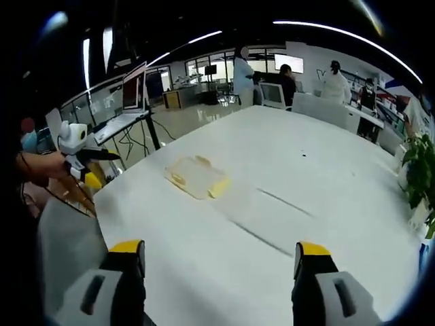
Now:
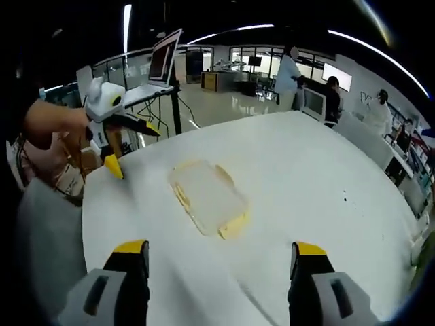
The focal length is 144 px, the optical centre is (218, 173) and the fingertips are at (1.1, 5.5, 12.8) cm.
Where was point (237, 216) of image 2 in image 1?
[220, 182]
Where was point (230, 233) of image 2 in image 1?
[217, 193]
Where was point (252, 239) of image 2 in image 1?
[234, 193]
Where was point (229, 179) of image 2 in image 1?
[207, 163]
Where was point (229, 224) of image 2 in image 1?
[215, 188]
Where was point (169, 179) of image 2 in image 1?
[164, 175]
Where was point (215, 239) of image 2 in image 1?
[208, 200]
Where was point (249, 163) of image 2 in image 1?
[220, 150]
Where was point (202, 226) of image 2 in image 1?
[195, 195]
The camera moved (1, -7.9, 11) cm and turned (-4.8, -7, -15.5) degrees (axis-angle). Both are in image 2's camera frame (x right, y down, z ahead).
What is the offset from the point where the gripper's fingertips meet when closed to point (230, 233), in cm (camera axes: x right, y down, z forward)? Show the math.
In image 1: (217, 193)
Lens distortion: too large to triangulate
Depth by eye ≈ 22.4 cm
Right of the camera ≈ 1.9 cm
Down from the camera ≈ 9.9 cm
Offset = (right, down, depth) - fingertips = (1.9, 9.9, 22.4) - (1.1, 5.5, 12.8) = (0.8, 4.4, 9.6) cm
If I closed now, would that point be between the fingertips? no
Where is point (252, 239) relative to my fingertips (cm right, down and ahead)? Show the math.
In image 1: (234, 193)
Lens distortion: too large to triangulate
Depth by eye ≈ 21.7 cm
Right of the camera ≈ 5.6 cm
Down from the camera ≈ 11.0 cm
Offset = (right, down, depth) - fingertips = (5.6, 11.0, 21.7) - (1.1, 5.5, 12.8) = (4.5, 5.5, 8.9) cm
If I closed now, would that point be between the fingertips? no
